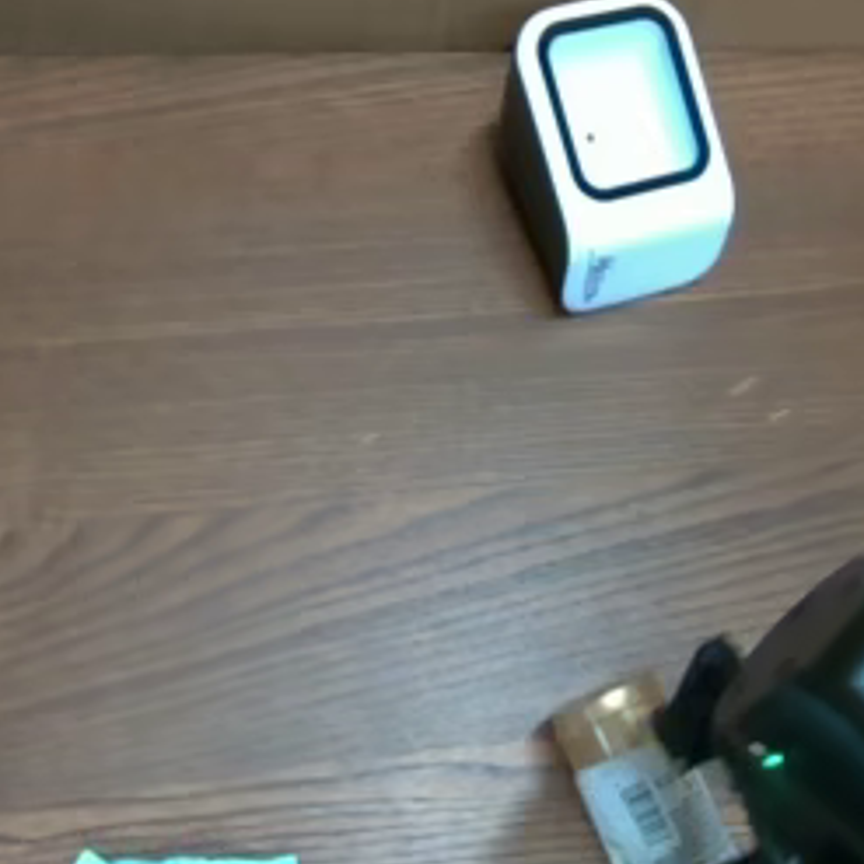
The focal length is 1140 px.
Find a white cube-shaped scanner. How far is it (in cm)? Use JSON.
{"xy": [613, 159], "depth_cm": 52.9}
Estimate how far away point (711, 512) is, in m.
0.56
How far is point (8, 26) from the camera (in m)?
0.56
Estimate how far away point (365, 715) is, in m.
0.50
